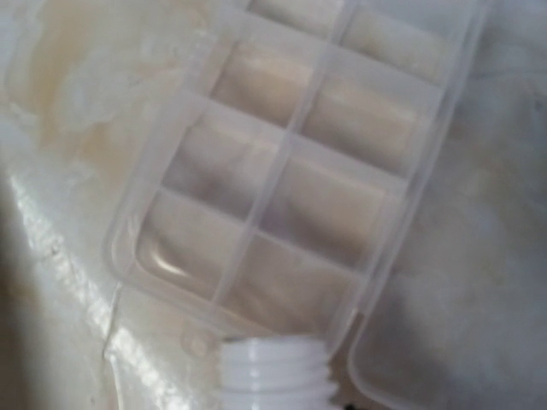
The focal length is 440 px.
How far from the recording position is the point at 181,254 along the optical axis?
12.4 cm

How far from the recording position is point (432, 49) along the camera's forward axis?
0.403 ft

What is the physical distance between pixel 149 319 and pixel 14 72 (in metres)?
0.096

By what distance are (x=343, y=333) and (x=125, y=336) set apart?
6.4 cm

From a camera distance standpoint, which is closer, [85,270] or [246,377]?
[246,377]

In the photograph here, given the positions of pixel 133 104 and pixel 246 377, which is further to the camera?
pixel 133 104

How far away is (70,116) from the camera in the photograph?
130 mm

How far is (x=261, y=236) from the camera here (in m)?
0.122

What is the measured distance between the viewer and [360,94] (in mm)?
123

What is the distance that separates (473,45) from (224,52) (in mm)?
77

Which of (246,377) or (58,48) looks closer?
(246,377)

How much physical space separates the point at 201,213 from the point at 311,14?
0.069 meters

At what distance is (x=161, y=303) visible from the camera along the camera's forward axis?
0.123 m

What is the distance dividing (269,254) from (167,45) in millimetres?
72

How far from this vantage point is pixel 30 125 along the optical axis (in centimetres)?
13.1

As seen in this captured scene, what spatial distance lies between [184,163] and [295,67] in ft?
0.142

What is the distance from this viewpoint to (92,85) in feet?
0.429

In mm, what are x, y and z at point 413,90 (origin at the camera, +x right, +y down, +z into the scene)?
(42, -34, 122)

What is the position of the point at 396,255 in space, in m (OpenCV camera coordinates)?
(0.035, 0.014, 0.119)

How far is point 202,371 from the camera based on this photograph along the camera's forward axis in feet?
0.394

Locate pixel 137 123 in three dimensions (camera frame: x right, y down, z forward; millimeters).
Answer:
(-40, -25, 128)
